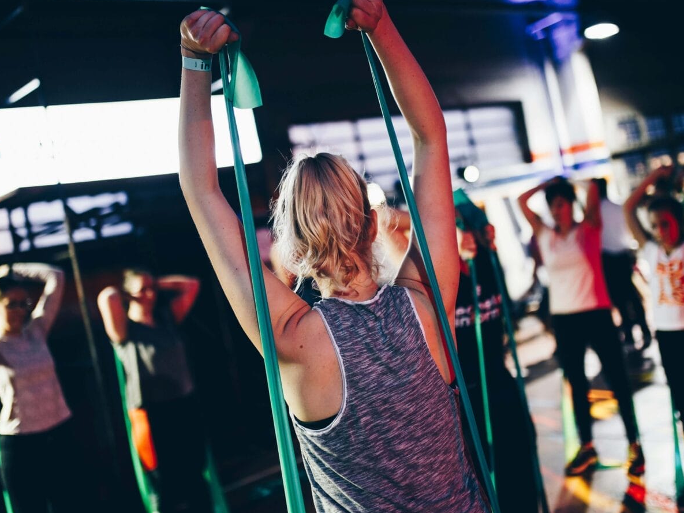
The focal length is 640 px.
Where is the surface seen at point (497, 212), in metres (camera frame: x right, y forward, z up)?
(2.07, 8.64, 0.59)

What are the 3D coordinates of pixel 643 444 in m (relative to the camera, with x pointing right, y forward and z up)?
(1.88, 4.11, -1.17)

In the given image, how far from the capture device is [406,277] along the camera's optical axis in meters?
1.13

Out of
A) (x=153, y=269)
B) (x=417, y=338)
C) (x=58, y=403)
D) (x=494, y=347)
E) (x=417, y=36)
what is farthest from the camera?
(x=417, y=36)

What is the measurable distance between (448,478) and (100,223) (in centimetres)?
393

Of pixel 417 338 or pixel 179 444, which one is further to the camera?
pixel 179 444

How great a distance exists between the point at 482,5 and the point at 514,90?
119 inches

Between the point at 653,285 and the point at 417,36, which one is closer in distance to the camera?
the point at 653,285

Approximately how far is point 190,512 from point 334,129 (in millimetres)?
4560

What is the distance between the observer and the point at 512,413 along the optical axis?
2.65 meters

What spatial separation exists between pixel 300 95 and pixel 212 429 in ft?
11.9

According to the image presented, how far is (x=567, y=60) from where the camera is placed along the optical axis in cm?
944

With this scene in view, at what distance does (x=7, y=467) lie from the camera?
307 centimetres

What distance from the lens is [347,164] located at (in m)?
1.04

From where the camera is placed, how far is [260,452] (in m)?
5.18

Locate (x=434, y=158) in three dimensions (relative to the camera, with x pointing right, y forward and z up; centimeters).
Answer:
(17, 116, 18)

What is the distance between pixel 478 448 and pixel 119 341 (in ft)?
10.2

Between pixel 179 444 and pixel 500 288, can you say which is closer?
pixel 500 288

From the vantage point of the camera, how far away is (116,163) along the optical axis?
4.58 m

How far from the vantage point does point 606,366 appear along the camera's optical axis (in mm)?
3597

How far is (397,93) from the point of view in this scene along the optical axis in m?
1.15

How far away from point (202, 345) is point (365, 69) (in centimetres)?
396

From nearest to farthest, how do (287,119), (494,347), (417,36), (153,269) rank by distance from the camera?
(494,347), (153,269), (287,119), (417,36)
